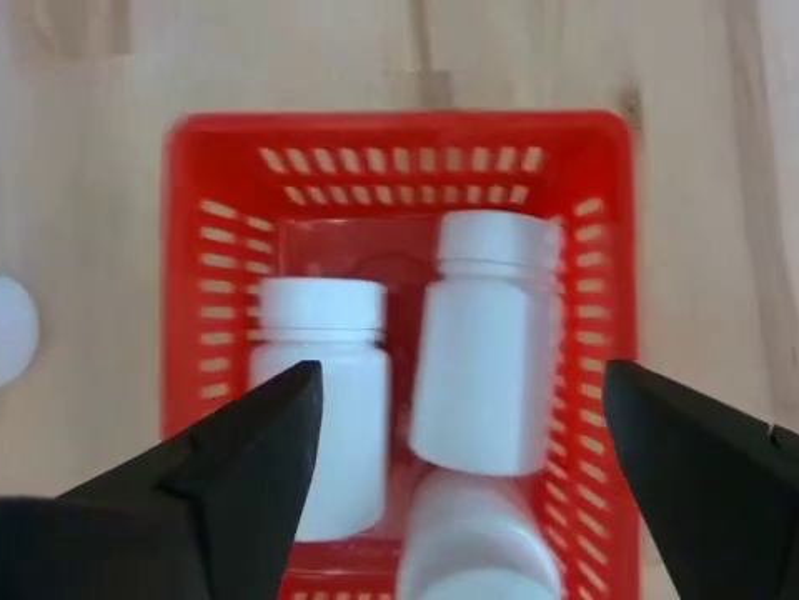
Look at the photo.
**In a frame centered on the round white cap at x=307, y=302 with image x pointing right, is the x coordinate of the bottle at x=488, y=344 positive or negative?**
positive

**At the same range, which of the round white cap at x=307, y=302 or the bottle at x=488, y=344 would return more points to a depth camera?**
the bottle

**Would placing the round white cap at x=307, y=302 require less free space than placing the bottle at x=488, y=344?**
yes

**Seen by the camera, which item is not farther left, the bottle at x=488, y=344 or the round white cap at x=307, y=302?**
the bottle

